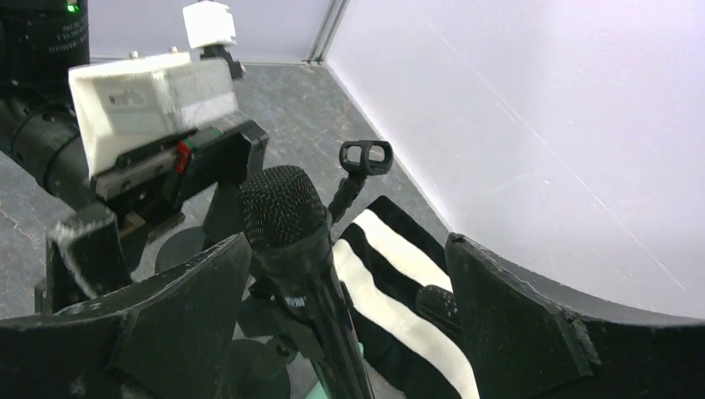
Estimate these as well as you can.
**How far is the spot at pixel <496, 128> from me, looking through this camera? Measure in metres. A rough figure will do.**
0.64

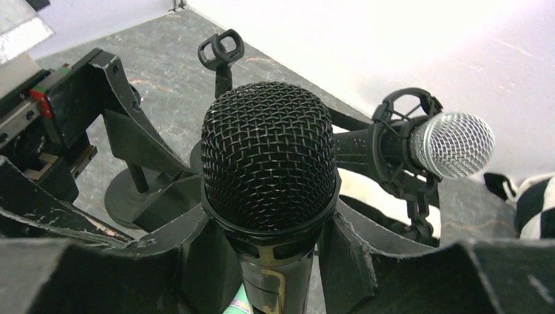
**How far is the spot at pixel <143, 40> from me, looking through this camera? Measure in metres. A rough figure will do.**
0.68

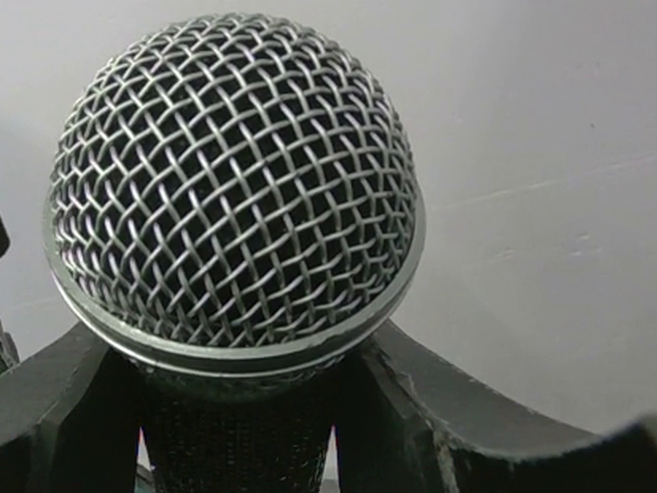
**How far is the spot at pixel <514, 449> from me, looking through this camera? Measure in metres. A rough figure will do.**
0.07

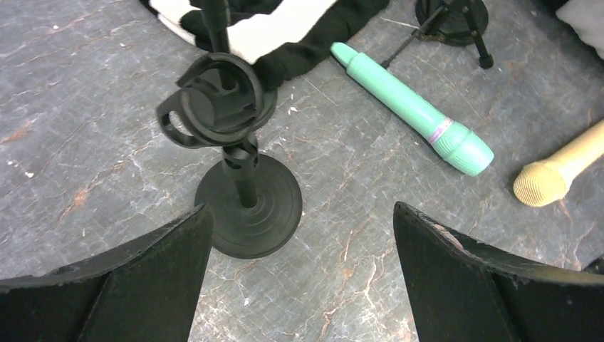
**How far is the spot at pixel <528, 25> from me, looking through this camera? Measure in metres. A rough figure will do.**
0.48

